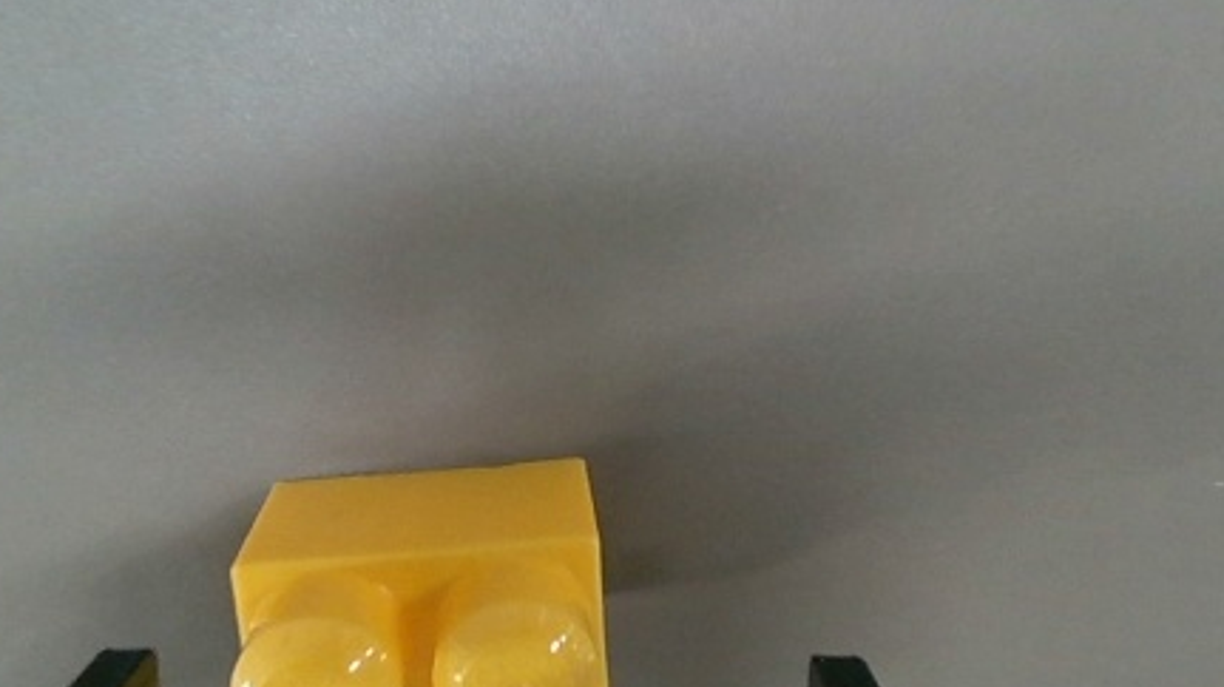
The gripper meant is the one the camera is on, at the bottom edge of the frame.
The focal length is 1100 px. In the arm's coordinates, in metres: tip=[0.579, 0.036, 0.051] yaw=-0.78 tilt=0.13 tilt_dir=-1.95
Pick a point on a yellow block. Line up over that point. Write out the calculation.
Yellow block: at (424, 591)
Where the gripper would land: (487, 670)
Error right in the image ≈ -0.011 m
Error up in the image ≈ 0.005 m
Image right, in the arm's axes = (cos(yaw), sin(yaw)) = (cos(-0.78), sin(-0.78)) = (0.711, -0.703)
Image up, in the arm's axes = (-sin(yaw), cos(yaw)) = (0.703, 0.711)
Move = error right · image right + error up · image up = -0.011 · (0.711, -0.703) + 0.005 · (0.703, 0.711) = (-0.004, 0.011) m
Goal = tip + move = (0.579, 0.036) + (-0.004, 0.011) = (0.575, 0.047) m
Length of the move = √((-0.004)² + 0.011²) = 0.012 m
Lined up before moving (within 0.02 m)? 0.012 < 0.02, so yes
